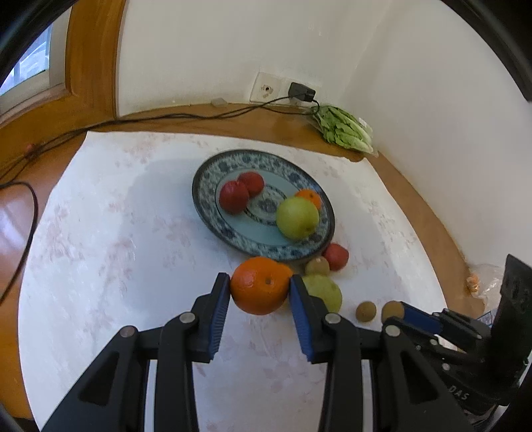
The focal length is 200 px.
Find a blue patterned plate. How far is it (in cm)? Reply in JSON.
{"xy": [252, 231], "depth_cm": 21.3}
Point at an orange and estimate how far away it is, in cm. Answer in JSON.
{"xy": [259, 282], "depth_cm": 10.6}
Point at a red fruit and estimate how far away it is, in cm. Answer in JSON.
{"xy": [233, 194], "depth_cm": 20.0}
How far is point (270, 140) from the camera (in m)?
0.372
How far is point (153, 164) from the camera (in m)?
0.235
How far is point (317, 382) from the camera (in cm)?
14.0
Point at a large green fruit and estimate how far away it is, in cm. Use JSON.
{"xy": [296, 216], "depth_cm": 19.2}
